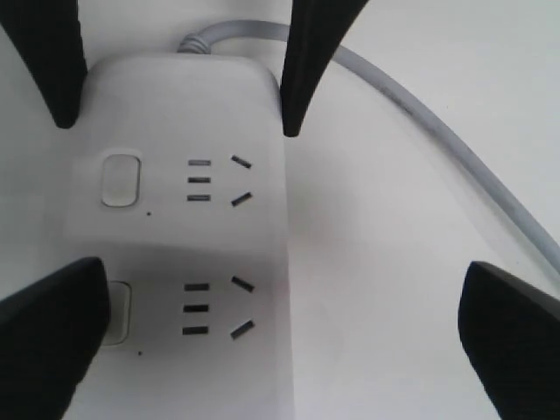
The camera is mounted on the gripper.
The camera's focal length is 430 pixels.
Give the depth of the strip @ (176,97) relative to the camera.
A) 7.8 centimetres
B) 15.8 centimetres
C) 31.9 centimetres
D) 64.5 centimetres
B
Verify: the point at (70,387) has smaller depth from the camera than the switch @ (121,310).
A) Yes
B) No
A
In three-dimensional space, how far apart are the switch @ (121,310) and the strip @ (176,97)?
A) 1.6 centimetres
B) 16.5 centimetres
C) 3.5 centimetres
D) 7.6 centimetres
D
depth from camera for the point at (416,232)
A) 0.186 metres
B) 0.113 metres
A
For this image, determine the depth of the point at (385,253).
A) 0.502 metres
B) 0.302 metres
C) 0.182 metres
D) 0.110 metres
C
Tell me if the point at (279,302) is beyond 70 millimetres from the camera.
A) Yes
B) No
A
